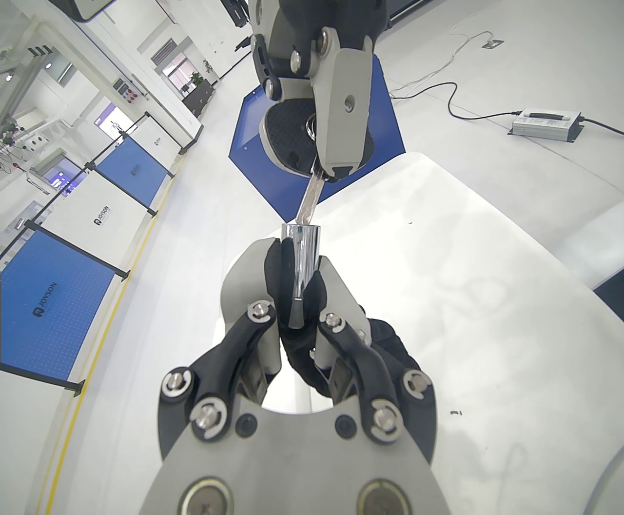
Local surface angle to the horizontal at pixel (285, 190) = 89°
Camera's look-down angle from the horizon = 42°
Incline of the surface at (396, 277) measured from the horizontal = 0°
